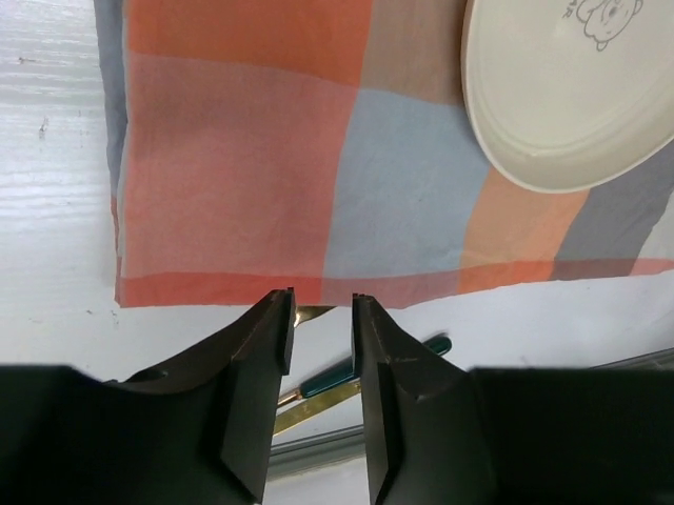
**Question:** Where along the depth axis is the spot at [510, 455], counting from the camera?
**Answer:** about 31 mm

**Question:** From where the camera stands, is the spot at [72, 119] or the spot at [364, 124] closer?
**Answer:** the spot at [72, 119]

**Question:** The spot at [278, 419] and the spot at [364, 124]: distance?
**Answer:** about 240 mm

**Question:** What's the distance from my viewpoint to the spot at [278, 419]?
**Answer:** about 330 mm

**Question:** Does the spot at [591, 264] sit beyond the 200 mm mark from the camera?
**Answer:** yep

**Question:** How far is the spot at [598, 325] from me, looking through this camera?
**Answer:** about 439 mm

